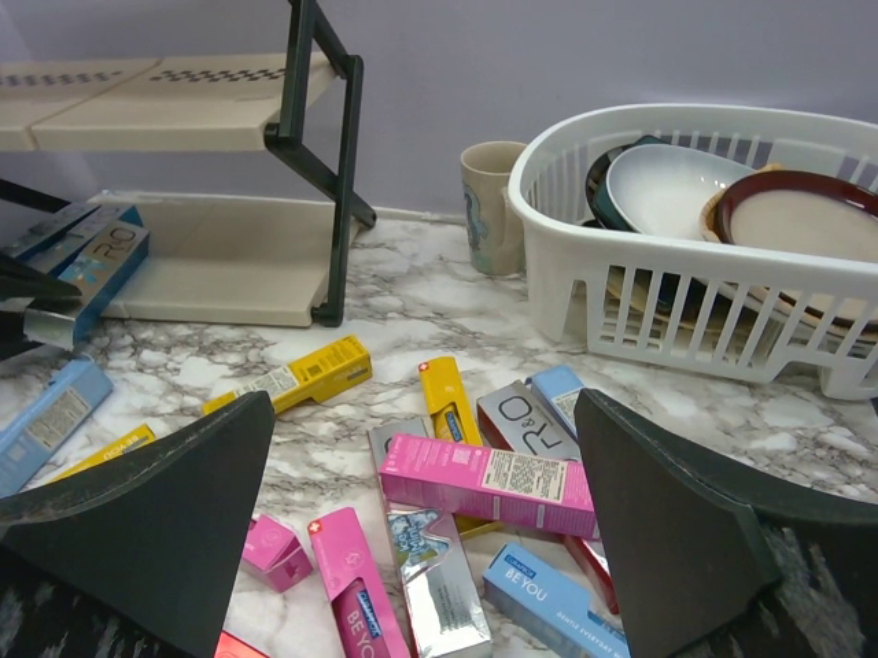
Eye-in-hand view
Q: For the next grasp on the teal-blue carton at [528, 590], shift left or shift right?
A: right
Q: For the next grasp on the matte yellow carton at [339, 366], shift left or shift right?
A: left
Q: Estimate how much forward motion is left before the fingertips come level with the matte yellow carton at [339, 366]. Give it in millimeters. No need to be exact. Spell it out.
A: two hundred twenty-nine millimetres
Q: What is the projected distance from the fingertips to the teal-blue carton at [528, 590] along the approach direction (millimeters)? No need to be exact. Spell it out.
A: fourteen millimetres
